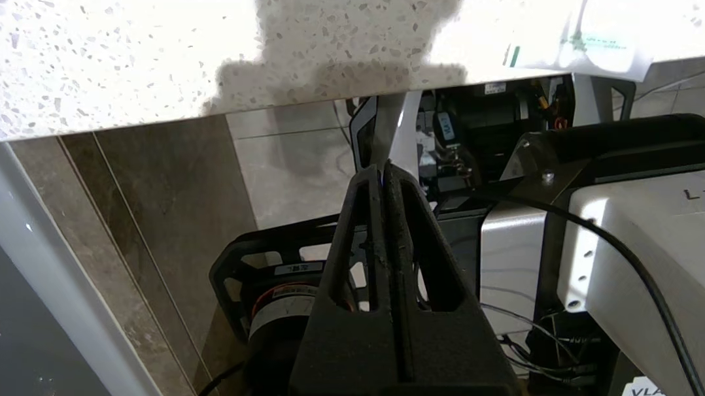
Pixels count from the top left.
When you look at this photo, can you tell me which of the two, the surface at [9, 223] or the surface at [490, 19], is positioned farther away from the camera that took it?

surface at [9, 223]

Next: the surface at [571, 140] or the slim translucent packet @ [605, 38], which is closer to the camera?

slim translucent packet @ [605, 38]

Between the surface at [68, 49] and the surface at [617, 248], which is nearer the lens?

surface at [68, 49]

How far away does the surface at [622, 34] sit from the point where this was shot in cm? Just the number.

18.7

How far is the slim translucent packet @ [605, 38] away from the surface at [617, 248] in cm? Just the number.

19.0

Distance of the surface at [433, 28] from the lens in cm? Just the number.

19.2

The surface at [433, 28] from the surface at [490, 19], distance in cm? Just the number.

2.5

